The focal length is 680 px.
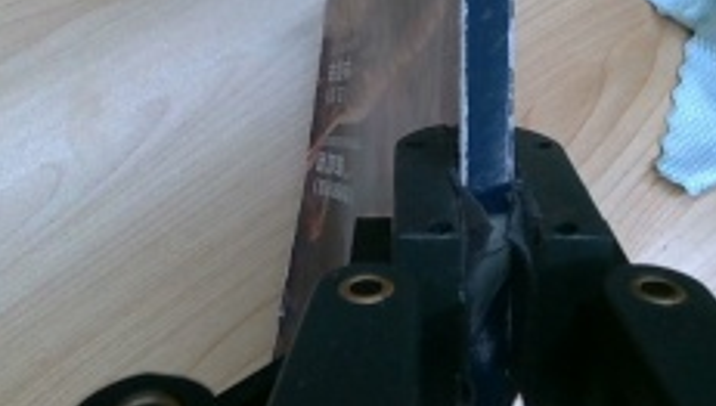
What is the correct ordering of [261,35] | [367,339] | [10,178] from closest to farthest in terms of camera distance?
[367,339], [10,178], [261,35]

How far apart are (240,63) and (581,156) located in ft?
0.536

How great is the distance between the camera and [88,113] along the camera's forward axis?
28.7 centimetres

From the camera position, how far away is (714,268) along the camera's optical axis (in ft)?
1.024

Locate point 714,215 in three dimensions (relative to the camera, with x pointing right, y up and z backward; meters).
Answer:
(0.173, -0.006, -0.316)

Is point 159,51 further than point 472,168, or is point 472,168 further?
point 159,51

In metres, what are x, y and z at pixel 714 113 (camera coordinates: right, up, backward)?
(0.179, 0.045, -0.322)

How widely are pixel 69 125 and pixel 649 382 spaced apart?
10.73 inches

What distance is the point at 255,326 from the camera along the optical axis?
284 millimetres

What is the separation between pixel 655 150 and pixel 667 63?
0.047 metres

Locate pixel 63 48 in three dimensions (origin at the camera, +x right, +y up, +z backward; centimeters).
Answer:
(-12.4, 6.6, -29.0)

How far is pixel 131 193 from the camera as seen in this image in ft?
0.935

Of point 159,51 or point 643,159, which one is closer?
point 159,51

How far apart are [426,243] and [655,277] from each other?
2.6cm

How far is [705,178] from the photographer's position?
1.027 ft

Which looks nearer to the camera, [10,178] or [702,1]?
[10,178]

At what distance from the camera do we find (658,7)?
0.327 metres

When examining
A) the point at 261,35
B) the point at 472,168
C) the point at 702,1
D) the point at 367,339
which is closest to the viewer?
the point at 367,339

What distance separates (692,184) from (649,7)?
9.4 cm

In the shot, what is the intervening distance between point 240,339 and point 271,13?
142 mm

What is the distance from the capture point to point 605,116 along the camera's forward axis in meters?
0.316

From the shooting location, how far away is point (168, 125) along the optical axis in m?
0.291

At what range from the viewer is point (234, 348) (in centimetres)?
28.2
